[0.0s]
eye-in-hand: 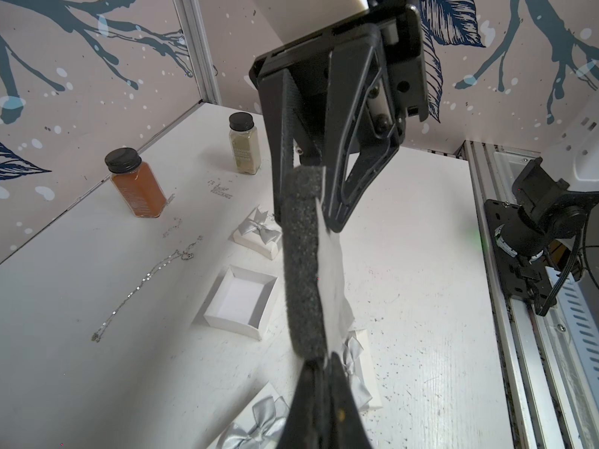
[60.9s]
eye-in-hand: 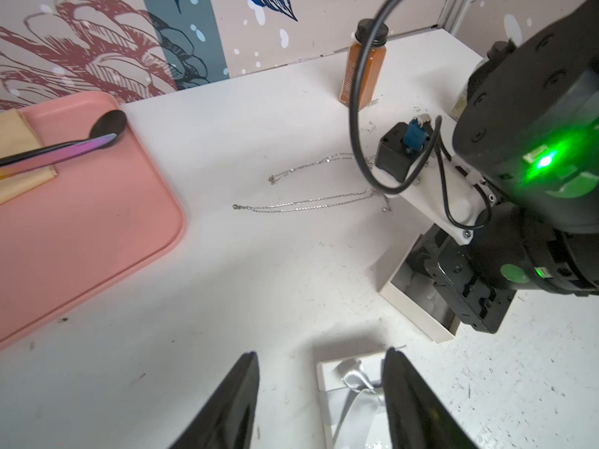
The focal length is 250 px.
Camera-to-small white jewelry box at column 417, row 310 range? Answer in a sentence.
In this image, the depth of the small white jewelry box at column 417, row 310 is roughly 23.6 cm.
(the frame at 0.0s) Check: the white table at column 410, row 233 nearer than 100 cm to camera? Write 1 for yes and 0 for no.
1
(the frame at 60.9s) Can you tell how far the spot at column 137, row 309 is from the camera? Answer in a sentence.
From the lens, the spot at column 137, row 309 is about 24.5 cm away.
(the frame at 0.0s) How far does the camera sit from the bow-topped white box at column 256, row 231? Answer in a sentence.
From the lens, the bow-topped white box at column 256, row 231 is about 41.2 cm away.
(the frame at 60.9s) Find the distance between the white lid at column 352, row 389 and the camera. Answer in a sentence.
The estimated depth of the white lid at column 352, row 389 from the camera is 18.4 cm.
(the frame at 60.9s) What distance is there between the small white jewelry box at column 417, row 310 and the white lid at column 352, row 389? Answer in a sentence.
The real-world distance between the small white jewelry box at column 417, row 310 and the white lid at column 352, row 389 is approximately 9.8 cm.
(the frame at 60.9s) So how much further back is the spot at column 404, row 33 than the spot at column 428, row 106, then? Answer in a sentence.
The spot at column 404, row 33 sits deeper in the scene than the spot at column 428, row 106, by 15.8 cm.
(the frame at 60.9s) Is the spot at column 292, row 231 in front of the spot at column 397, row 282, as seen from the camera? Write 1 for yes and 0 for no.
0
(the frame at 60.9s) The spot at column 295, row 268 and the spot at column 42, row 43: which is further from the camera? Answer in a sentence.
Comparing the spot at column 42, row 43 and the spot at column 295, row 268, the more distant object is the spot at column 42, row 43.
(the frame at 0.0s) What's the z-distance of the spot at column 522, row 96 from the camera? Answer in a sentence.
Along the camera's viewing axis, the spot at column 522, row 96 is 51.3 cm out.
